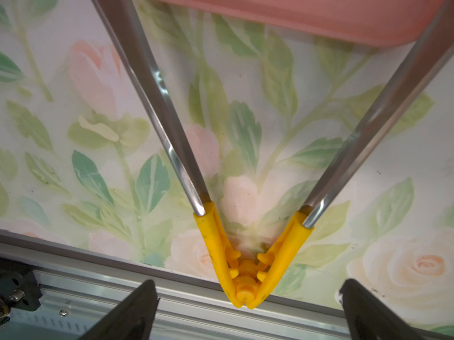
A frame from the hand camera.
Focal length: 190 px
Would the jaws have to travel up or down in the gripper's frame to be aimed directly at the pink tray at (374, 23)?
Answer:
up
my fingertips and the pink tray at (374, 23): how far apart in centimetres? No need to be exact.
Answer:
14cm
